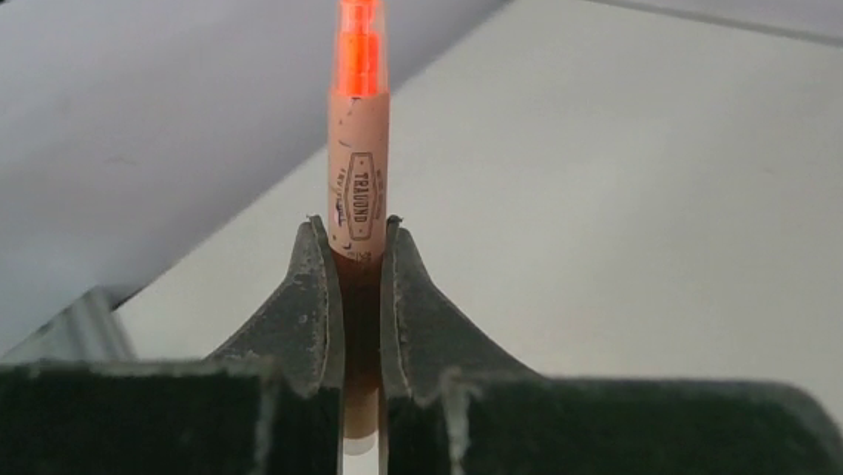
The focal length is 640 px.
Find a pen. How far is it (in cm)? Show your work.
Location: (360, 61)
Opposite edges: (329, 192), (385, 192)
Span in pixels = 385 - 329 = 56 px
Actual span ~ 1.0 cm
Depth = focal length * actual span / span in pixels = 640 * 1.0 / 56 = 11.4 cm
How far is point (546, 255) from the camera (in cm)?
56.1
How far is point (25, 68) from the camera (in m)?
0.664
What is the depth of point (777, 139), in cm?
55.6
